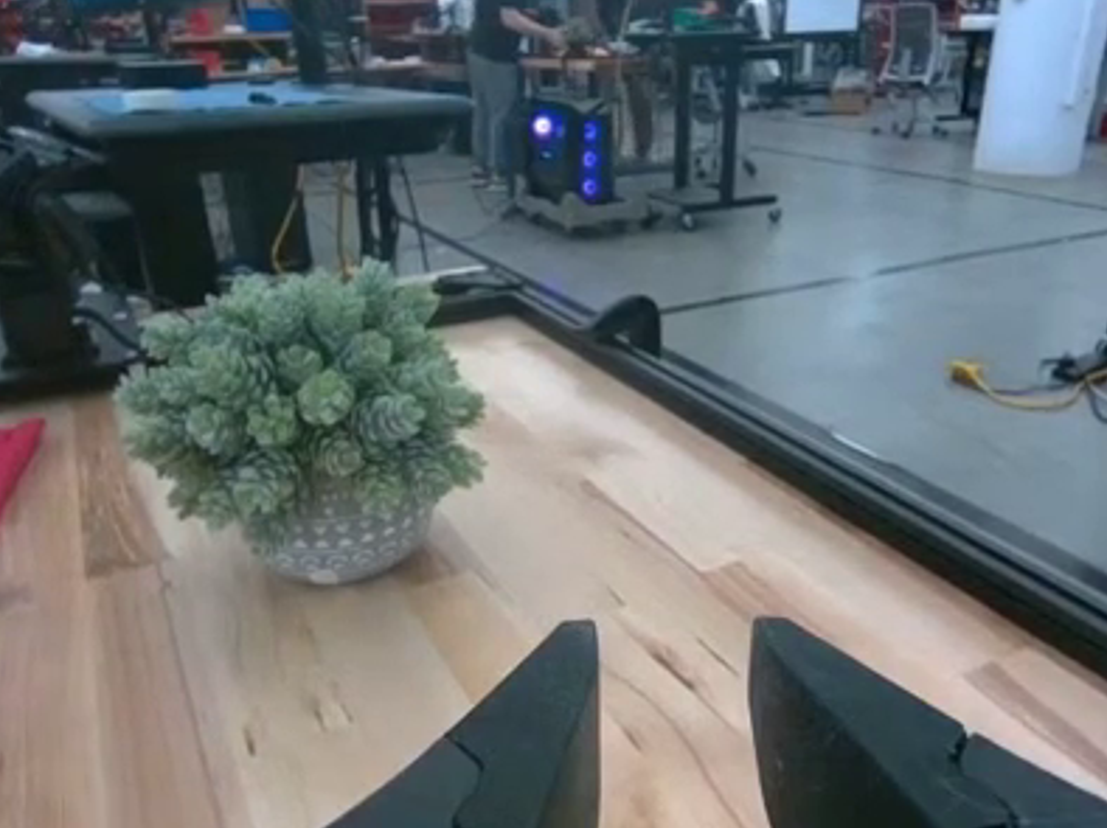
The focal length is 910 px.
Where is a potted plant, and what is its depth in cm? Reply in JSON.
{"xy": [299, 405], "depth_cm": 35.4}
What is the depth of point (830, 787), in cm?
7.9
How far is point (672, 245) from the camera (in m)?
4.340
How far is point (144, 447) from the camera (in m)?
0.366
